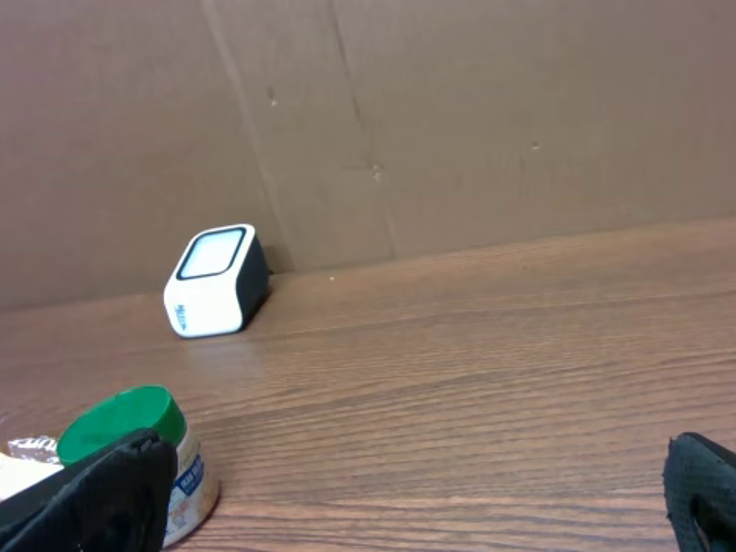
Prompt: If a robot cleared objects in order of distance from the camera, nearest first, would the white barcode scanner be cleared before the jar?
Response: no

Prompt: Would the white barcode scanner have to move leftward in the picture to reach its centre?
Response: no

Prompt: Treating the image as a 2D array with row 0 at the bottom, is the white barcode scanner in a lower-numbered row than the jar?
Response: no

